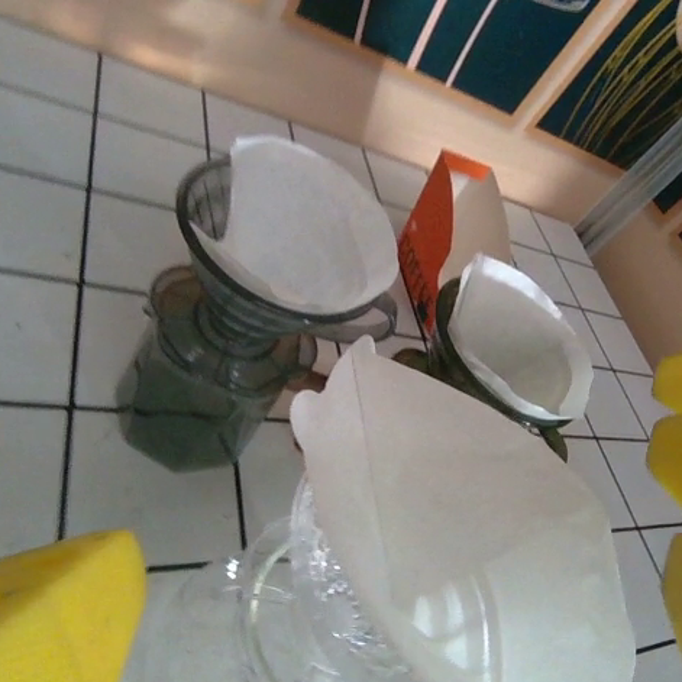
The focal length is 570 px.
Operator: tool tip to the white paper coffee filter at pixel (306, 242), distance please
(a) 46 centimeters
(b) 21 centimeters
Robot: b
